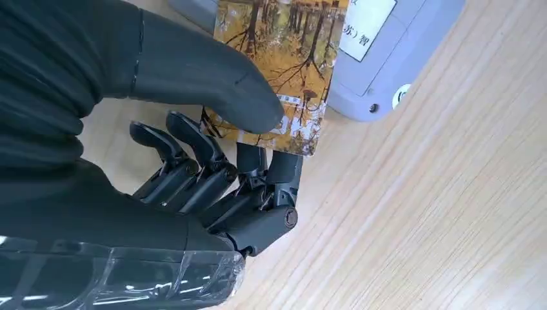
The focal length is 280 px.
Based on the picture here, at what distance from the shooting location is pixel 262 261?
20.7 centimetres

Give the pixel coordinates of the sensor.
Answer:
[400,58]

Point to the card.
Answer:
(287,72)
